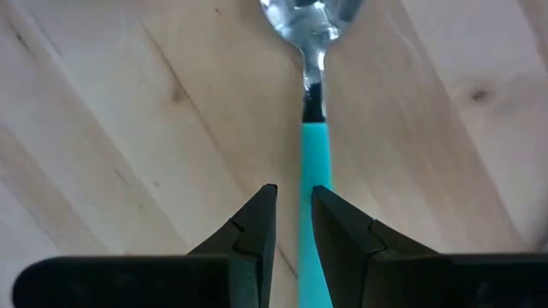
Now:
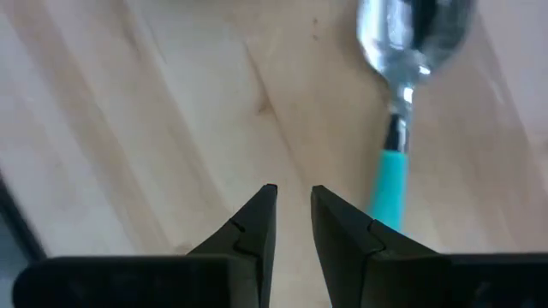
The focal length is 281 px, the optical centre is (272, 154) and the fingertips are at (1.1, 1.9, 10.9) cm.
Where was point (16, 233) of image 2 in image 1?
out of view
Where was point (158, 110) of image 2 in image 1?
[66, 112]
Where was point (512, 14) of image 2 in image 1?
out of view
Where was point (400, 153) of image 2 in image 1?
[321, 124]
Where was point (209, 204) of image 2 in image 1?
[140, 205]
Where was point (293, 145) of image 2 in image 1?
[214, 130]
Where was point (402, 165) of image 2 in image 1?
[326, 136]
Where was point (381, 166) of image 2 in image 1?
[303, 139]
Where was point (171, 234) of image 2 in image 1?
[106, 240]
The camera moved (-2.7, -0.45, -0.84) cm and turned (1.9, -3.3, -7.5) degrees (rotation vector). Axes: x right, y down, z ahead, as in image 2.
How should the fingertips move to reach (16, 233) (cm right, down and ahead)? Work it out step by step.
Match in image 1: out of view, so can't triangulate
Depth ~ 19.6 cm
Right of the camera ~ -18.1 cm
Down from the camera ~ 5.7 cm
Offset = (right, down, depth) - fingertips = (-18.1, 5.7, 19.6) - (1.1, 1.9, 10.9) = (-19.2, 3.8, 8.7) cm
Is that point where the fingertips would close? no
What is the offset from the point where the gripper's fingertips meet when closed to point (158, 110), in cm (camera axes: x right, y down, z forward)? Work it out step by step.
Match in image 1: (66, 112)
Lens distortion: small
Corrected for the turn = (66, 112) rotated by (-1.9, 3.3, 7.5) degrees = (97, 99)
Shift in x = 97 - 158 = -61 px
Pixels from centre = 97 - 272 = -175 px
Depth = (focal length * move right - pixels from centre * move ahead) / shift = (281 * (-2.7) - (-175) * (-0.84)) / (-61) = (-758.7 - 147) / (-61) = -905.7 / (-61) = 14.8 cm
Right of the camera = (x - centre x) * depth / focal length = (158 - 272) * 14.8 / 281 = -6.0 cm
Down from the camera = (y - centre y) * depth / focal length = (110 - 154) * 14.8 / 281 = -2.3 cm
Offset = (right, down, depth) - fingertips = (-6.0, -2.3, 14.8) - (1.1, 1.9, 10.9) = (-7.1, -4.2, 3.9) cm
Is that point where the fingertips would close? no
